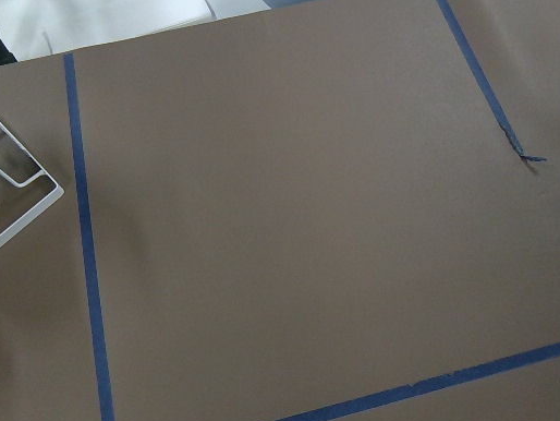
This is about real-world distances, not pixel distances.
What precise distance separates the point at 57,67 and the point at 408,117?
0.356 m

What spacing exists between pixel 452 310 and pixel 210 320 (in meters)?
0.199

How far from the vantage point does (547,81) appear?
502mm

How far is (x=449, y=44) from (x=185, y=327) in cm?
38.1

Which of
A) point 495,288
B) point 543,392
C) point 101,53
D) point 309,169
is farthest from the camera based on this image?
point 101,53

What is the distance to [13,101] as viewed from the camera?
0.497 meters

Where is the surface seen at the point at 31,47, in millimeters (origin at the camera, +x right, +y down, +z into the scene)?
(-324, -212, 652)

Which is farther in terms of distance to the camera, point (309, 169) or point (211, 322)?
point (309, 169)

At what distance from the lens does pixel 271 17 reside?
1.750 ft

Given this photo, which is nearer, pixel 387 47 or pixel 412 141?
pixel 412 141

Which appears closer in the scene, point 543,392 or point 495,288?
point 543,392

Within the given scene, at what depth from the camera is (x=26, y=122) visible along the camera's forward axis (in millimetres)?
488

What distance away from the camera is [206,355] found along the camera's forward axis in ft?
1.342

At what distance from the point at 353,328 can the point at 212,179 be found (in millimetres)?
182

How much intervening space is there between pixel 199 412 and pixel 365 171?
9.81 inches

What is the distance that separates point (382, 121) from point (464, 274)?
0.527 ft

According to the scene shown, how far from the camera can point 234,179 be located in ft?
1.529

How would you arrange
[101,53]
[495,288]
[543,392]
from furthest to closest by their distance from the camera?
[101,53] → [495,288] → [543,392]

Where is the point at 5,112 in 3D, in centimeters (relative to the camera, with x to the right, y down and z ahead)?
(-26.9, -9.6, 49.2)

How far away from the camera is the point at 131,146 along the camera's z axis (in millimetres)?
479

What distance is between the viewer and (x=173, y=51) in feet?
1.702

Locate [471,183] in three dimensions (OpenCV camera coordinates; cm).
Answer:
(17.4, -2.4, 46.2)

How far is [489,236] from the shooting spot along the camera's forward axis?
44.4cm
